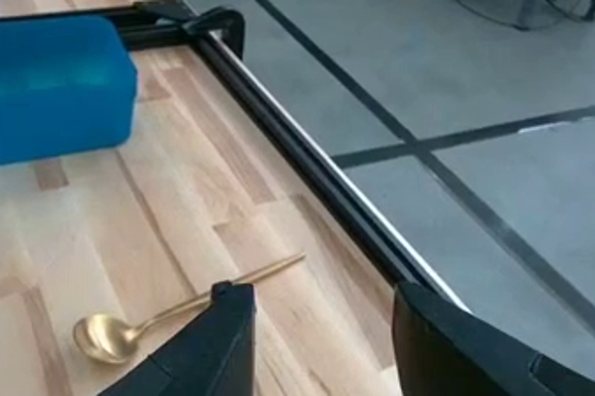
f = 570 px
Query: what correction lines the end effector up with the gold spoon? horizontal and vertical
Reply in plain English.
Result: Getting the TCP in line with the gold spoon takes 11.7 cm to the left and 13.6 cm down.
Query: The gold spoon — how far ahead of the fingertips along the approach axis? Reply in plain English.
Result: Looking down the gripper's axis, the fingertips are behind the gold spoon by 20.4 cm.
